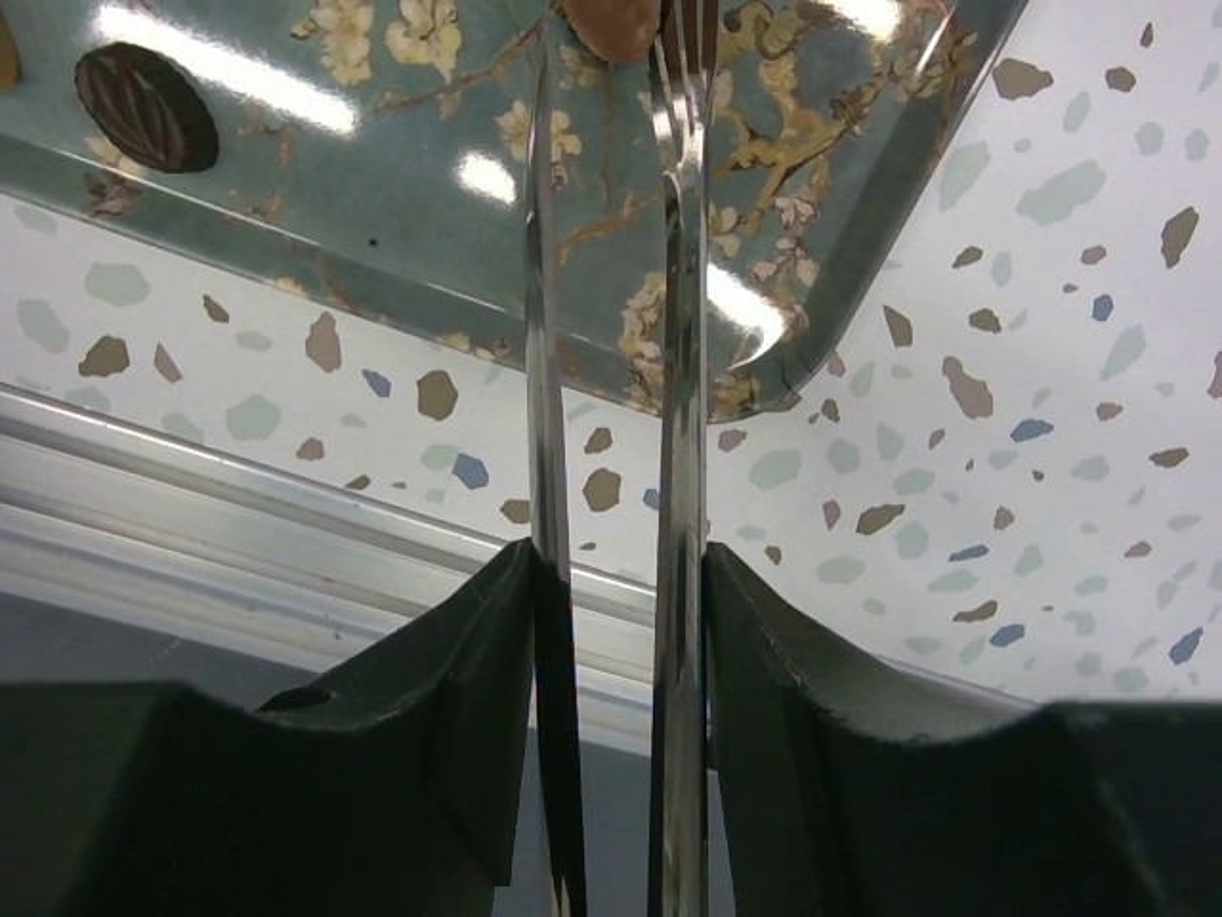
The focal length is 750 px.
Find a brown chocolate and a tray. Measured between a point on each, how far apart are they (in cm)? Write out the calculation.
Brown chocolate: pixel (149, 113), depth ≈ 20.0 cm
Tray: pixel (363, 190), depth ≈ 22.6 cm
Difference in the image plane ≈ 5.1 cm
Depth difference = 22.6 - 20.0 = 2.6 cm
Total distance = √(difference in the image plane² + depth difference²) = √(5.1² + 2.6²) = 5.7 cm
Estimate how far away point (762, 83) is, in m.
0.217
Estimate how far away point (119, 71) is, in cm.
19.6
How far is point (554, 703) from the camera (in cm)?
13.1
